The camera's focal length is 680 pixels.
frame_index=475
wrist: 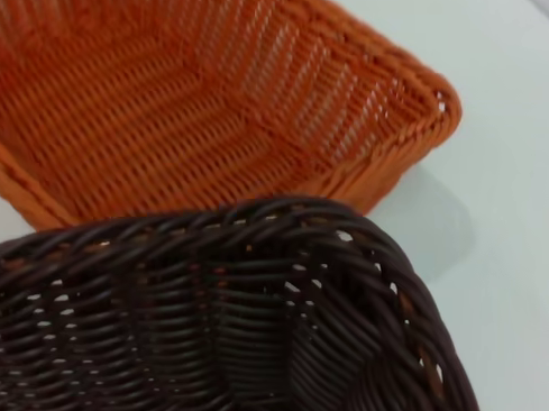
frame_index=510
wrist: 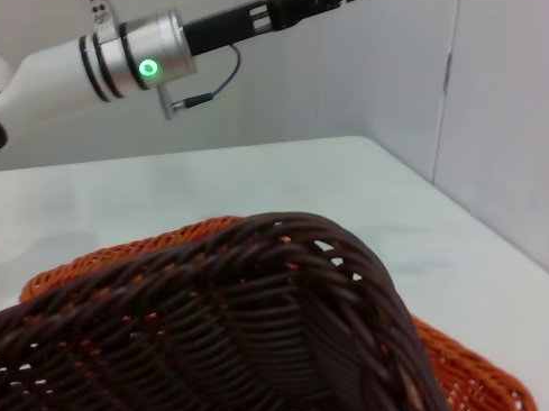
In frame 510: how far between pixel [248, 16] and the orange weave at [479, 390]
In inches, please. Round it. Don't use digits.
fourteen inches
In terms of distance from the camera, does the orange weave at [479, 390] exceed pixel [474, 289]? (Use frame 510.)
no
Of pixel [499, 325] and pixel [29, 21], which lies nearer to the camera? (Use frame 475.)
pixel [499, 325]
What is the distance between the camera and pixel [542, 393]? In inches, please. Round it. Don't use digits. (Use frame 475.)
fourteen inches
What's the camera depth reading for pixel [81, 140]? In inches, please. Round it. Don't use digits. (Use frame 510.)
fifty-seven inches
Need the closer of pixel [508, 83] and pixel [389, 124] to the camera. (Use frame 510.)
pixel [508, 83]
